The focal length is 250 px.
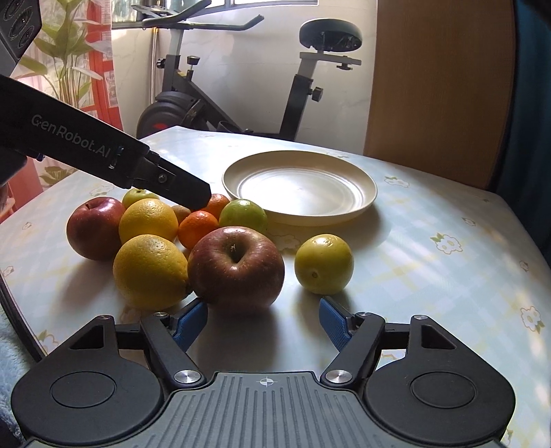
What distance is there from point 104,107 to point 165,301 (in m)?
0.906

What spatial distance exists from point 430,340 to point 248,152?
1.461 ft

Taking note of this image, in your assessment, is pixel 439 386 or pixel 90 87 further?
pixel 90 87

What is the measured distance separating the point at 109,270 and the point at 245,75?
46.13 inches

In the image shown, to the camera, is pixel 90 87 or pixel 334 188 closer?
pixel 334 188

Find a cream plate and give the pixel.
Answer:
(364, 196)

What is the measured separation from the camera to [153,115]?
1017 mm

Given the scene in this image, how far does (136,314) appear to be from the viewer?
181mm

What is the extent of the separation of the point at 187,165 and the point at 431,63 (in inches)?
20.12

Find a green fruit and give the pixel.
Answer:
[242,216]

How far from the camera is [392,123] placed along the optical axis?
17.41 inches

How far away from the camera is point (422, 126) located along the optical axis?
414 millimetres

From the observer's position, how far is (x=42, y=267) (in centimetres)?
21.6

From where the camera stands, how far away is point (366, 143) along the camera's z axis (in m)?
0.496

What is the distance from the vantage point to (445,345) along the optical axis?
65 millimetres

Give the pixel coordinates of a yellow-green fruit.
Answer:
(323, 263)

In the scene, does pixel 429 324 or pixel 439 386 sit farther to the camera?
pixel 429 324

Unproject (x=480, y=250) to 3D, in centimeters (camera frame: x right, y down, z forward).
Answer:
(27.4, 1.1, 23.9)

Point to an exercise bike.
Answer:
[214,100]

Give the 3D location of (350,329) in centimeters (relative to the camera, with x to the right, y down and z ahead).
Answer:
(3.3, 3.4, 9.1)

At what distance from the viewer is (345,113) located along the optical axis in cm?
98.5
